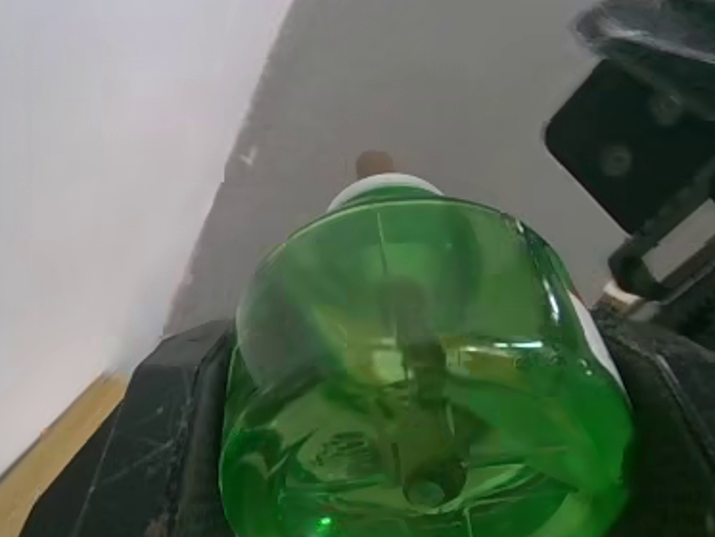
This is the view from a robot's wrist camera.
Q1. Can you tell how far point [714, 509] is from the camera?
A1. 64mm

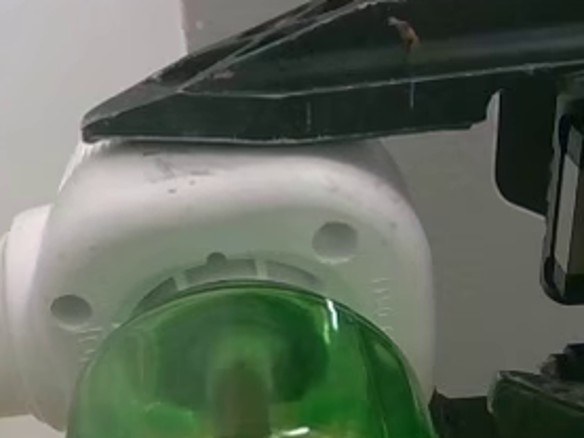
Q2. Can you tell how far point [294, 255] is from the camera?
A2. 100mm

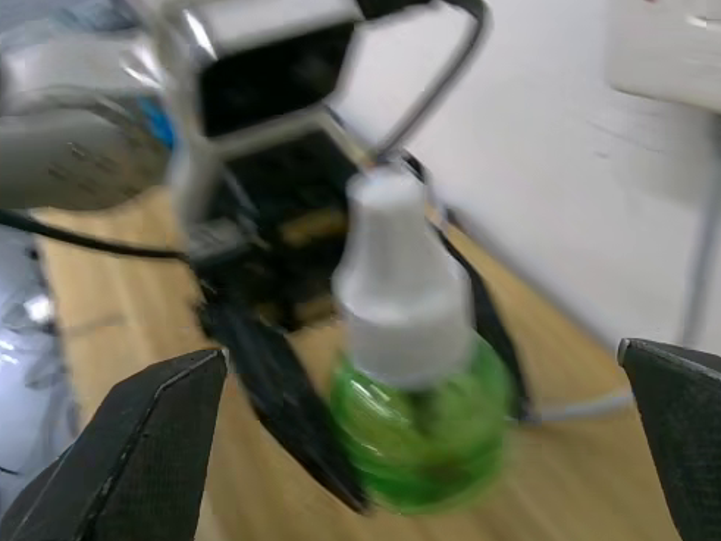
Q3. Can you tell how far point [657, 360] is from the camera?
A3. 90mm

